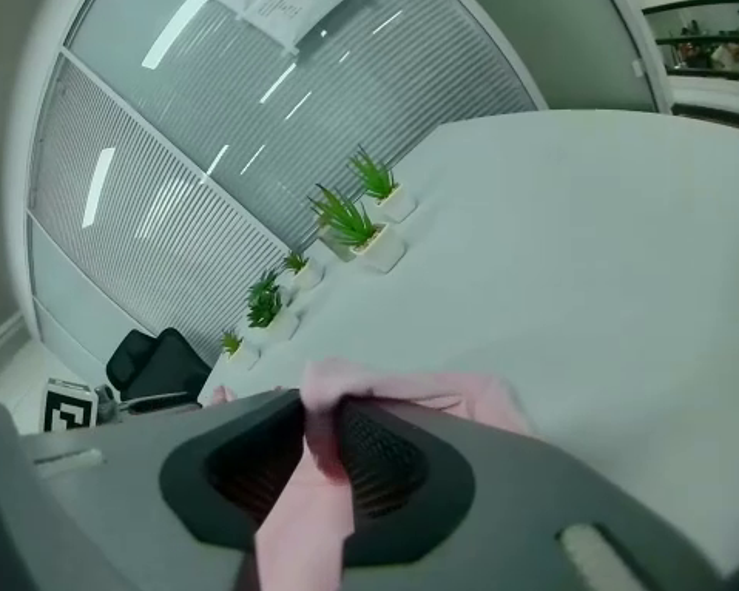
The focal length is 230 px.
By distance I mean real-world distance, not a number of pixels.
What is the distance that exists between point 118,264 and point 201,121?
0.92 meters

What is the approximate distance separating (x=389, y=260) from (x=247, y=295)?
906mm

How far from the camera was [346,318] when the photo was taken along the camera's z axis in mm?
296

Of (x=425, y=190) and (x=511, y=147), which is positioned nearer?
(x=511, y=147)

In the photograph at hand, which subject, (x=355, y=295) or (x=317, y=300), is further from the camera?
(x=317, y=300)

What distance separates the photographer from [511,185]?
223mm

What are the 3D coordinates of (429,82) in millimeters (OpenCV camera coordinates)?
(228, -679, 593)

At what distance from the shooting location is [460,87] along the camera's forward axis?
0.60 meters

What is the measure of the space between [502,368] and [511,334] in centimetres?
2.3

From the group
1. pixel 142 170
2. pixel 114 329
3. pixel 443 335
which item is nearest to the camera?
pixel 443 335

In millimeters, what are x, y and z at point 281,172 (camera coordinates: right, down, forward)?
(-298, -436, 712)

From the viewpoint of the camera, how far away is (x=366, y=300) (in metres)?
0.29

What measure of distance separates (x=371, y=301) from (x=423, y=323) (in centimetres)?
9.4

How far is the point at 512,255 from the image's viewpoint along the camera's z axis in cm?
17.5

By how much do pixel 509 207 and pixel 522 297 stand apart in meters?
0.11

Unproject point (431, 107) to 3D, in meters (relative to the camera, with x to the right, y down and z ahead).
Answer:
(0.229, -0.611, 0.641)

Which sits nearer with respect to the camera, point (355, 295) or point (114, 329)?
point (355, 295)

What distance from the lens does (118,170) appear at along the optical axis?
55.7 cm

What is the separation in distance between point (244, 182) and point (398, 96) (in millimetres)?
617

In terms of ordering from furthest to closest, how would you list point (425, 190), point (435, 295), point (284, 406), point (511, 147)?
1. point (425, 190)
2. point (511, 147)
3. point (435, 295)
4. point (284, 406)

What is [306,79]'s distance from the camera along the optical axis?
55.0 centimetres

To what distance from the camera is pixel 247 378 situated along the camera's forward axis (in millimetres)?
395

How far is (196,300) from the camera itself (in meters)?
0.97
